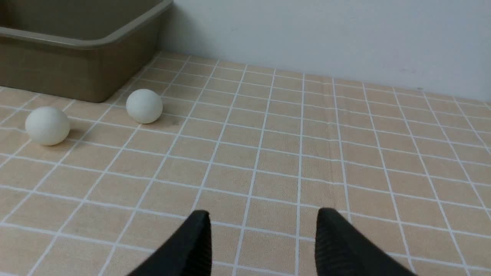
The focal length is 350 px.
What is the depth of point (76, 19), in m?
0.56
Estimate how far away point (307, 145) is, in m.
0.41
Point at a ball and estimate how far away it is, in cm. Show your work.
Position in the image: (46, 121)
Endpoints: (38, 143), (56, 108)
Size in pixels = √((56 − 38)² + (143 − 108)²) = 39 px
Real size ≈ 3.9 cm
Depth = focal length × real size / size in pixels = 350 × 3.9 / 39 = 35.0 cm
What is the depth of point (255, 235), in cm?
29.9
